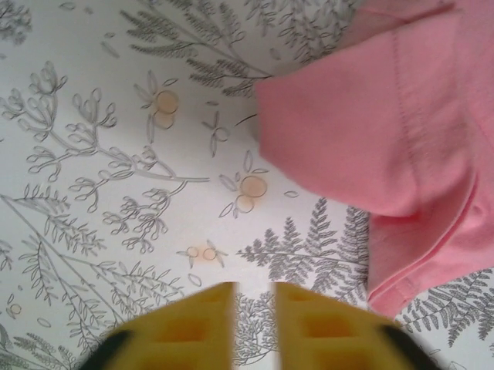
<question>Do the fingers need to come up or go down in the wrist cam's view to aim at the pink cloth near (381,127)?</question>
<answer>up</answer>
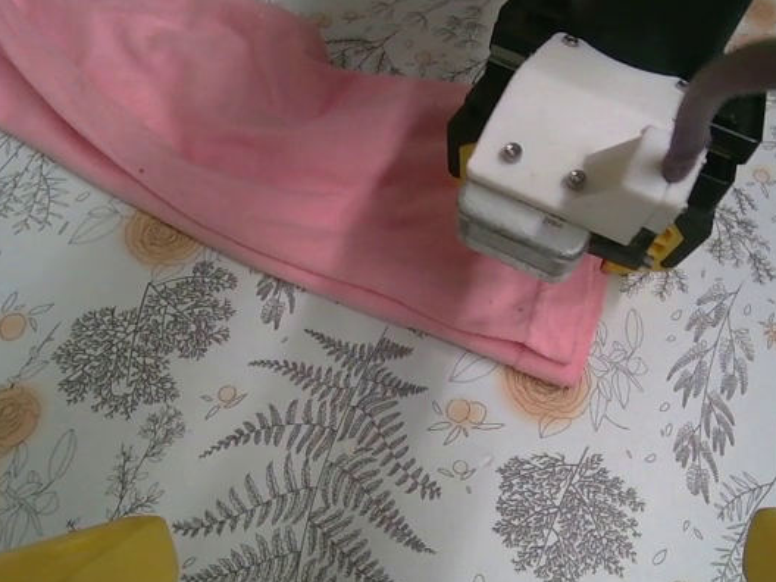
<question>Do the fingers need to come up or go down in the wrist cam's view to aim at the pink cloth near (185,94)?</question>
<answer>up</answer>
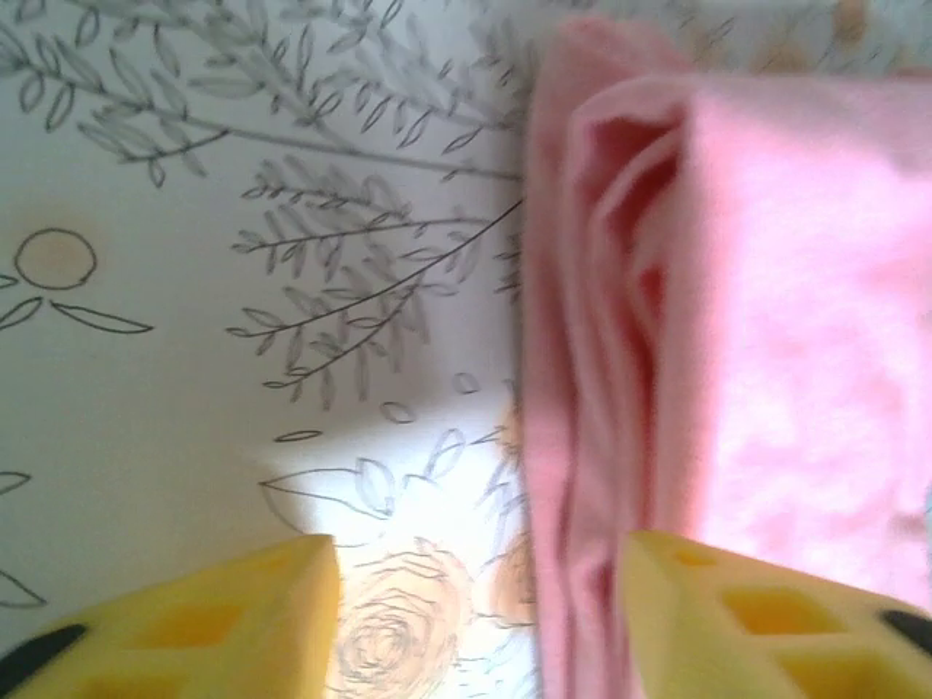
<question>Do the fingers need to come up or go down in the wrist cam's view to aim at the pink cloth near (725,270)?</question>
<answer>up</answer>
